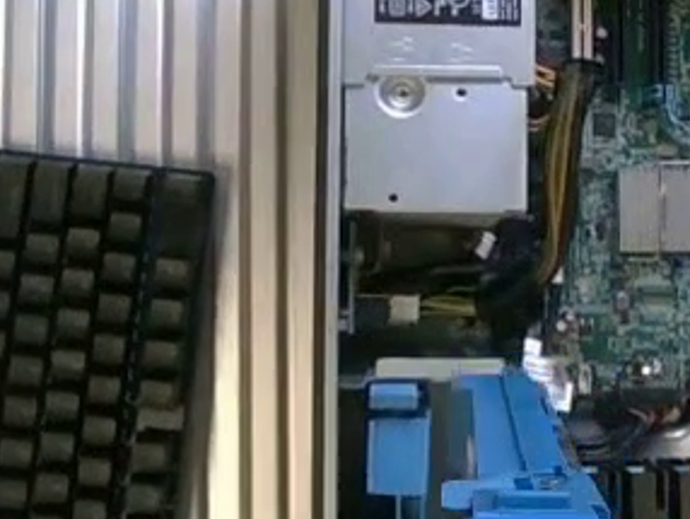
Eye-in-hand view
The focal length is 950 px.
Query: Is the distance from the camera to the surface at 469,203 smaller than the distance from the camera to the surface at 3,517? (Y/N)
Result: Y
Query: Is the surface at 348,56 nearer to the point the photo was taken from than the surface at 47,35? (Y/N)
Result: Y
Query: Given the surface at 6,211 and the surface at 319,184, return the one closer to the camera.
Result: the surface at 319,184
